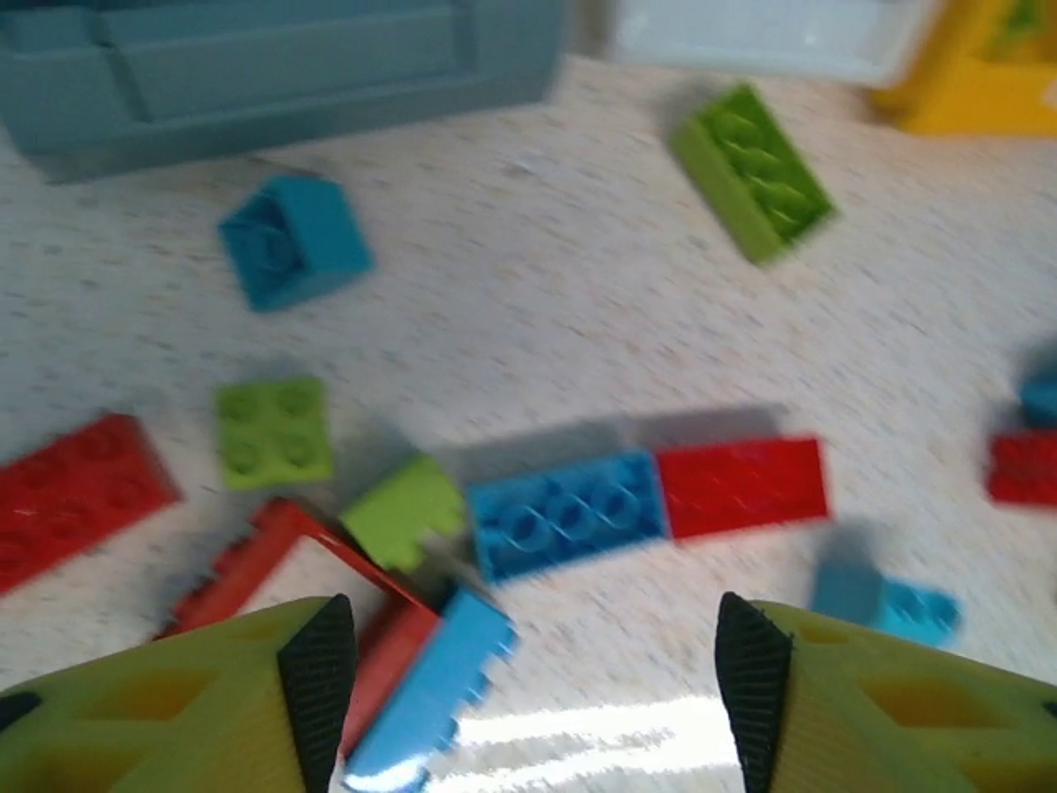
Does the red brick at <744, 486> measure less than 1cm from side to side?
no
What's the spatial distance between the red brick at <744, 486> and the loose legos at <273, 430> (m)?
Looks like 0.158m.
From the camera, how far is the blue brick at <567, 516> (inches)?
8.4in.
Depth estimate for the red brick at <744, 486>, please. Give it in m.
0.227m.
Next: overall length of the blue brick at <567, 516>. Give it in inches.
Best guess, 2.6in.
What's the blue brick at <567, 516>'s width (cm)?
3.1cm, roughly.
